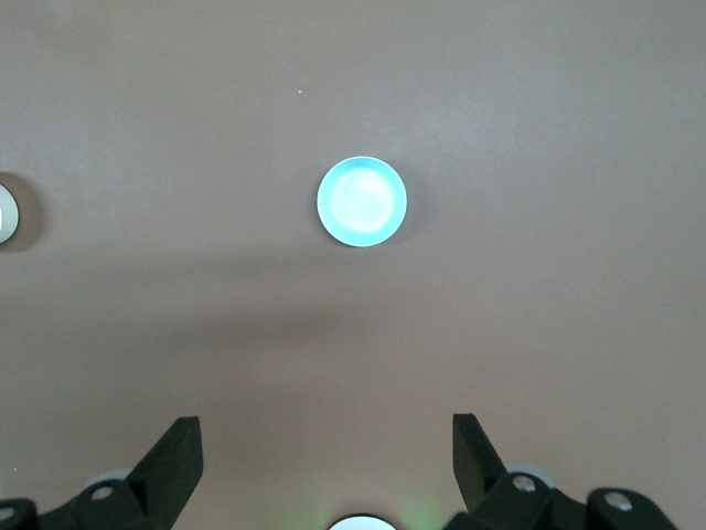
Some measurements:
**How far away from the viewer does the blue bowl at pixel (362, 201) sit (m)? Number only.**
0.609

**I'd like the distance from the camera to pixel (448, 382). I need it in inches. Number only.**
26.0

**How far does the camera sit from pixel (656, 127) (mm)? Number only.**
575

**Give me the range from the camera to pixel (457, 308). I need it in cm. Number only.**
63.6

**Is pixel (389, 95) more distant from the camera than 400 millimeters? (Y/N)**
Y.

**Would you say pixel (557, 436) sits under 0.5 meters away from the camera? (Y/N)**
N.

